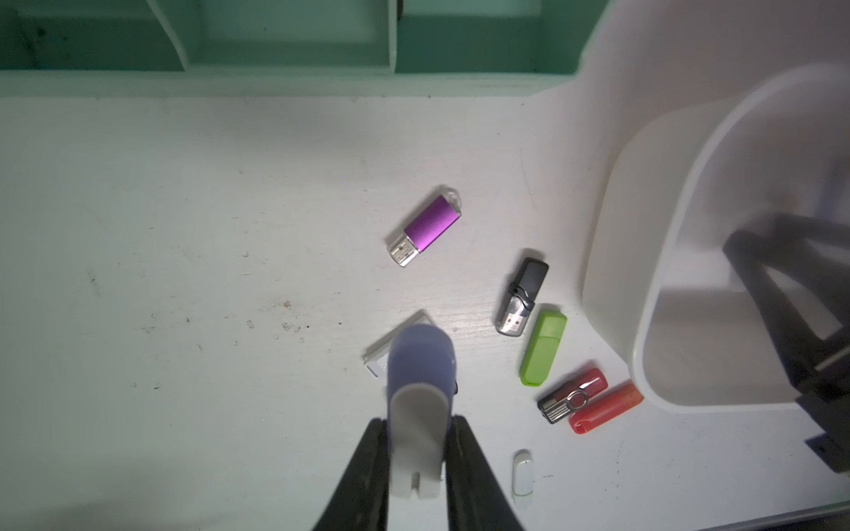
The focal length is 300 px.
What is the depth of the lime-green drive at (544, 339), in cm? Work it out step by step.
Real size ≈ 6.0 cm
Edge pixels: (528, 386), (556, 309)
Apparent size = √((556 - 528)² + (386 - 309)²) = 82 px
Distance from the camera = focal length · real size / apparent size = 300 · 6.0 / 82 = 22.0 cm
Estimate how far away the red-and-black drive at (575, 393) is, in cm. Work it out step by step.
Real size ≈ 5.5 cm
Edge pixels: (542, 413), (604, 378)
Apparent size = √((604 - 542)² + (413 - 378)²) = 71 px
Distance from the camera = focal length · real size / apparent size = 300 · 5.5 / 71 = 23.2 cm
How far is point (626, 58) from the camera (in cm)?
16.9
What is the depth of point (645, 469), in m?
0.286
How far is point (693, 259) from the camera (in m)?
0.214
